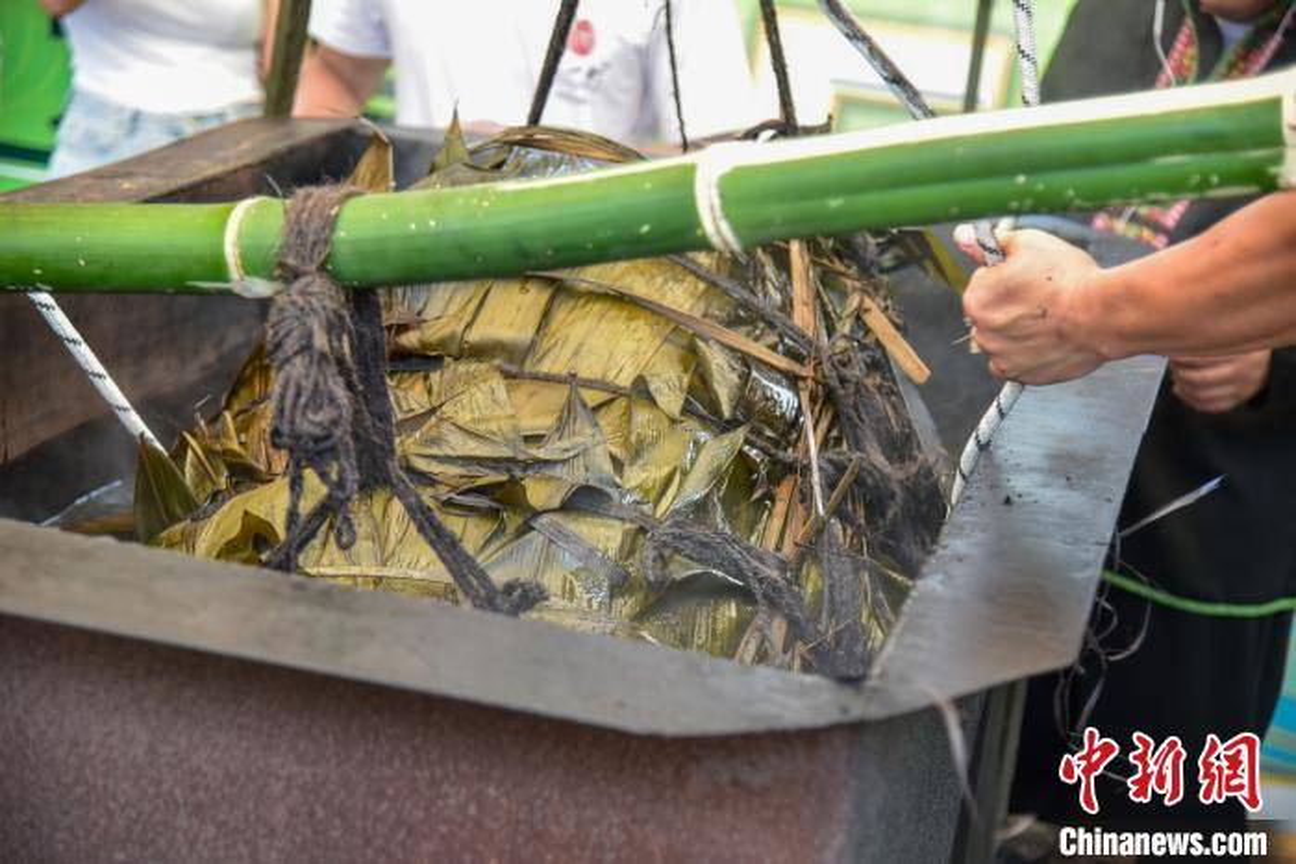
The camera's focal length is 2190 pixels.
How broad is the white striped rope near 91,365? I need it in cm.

1.3

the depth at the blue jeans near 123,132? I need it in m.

2.727

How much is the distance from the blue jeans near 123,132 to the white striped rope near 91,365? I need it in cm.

111.8

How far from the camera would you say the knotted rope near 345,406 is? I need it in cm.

139.9

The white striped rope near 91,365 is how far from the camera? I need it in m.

1.681

